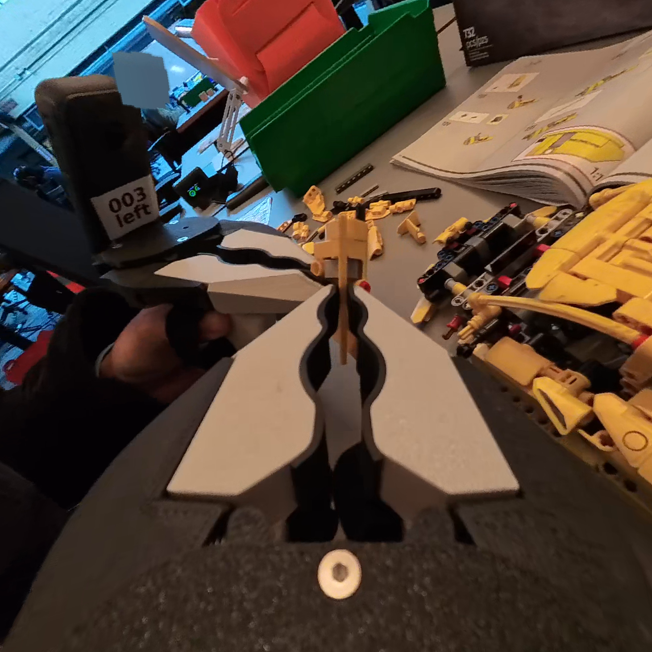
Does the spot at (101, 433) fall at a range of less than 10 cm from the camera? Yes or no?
no

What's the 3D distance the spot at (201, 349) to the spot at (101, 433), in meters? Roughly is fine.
approximately 0.16 m

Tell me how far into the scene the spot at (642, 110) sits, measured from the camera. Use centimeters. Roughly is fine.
approximately 22 cm

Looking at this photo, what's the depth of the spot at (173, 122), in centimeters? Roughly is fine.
approximately 285 cm

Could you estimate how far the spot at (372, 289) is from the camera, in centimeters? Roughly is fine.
approximately 30 cm

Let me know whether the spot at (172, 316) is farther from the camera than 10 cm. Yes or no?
yes

